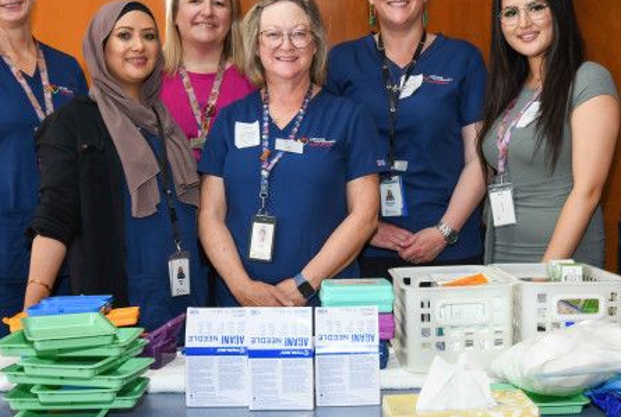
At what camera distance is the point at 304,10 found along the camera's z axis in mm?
2601

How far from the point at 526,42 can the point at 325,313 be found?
4.22 feet

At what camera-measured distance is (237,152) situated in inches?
101

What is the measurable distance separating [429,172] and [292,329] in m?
1.29

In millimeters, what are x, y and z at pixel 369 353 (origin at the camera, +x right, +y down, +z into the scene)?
(118, 290, 1747)

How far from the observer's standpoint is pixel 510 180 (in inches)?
103

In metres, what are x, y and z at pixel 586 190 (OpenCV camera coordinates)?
(0.79, -0.05, 2.44)

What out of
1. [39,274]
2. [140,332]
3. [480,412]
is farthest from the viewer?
[39,274]

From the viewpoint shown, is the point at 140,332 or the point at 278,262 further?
the point at 278,262

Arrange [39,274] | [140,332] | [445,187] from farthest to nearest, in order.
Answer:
[445,187] > [39,274] > [140,332]

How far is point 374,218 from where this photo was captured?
101 inches

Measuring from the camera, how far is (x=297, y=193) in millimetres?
2510

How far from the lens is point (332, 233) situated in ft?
8.31

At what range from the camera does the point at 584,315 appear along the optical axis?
184cm

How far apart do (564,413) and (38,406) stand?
39.4 inches

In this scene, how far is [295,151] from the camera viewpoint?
8.26 feet

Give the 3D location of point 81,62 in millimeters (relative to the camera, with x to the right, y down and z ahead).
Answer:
(-1096, -703, 4202)

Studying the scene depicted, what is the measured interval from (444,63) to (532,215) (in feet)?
2.13

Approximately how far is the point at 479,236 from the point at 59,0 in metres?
2.24

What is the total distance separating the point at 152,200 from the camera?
2468mm

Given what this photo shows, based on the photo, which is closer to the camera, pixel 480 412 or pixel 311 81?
pixel 480 412

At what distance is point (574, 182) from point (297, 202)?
2.64 ft

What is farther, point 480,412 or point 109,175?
point 109,175
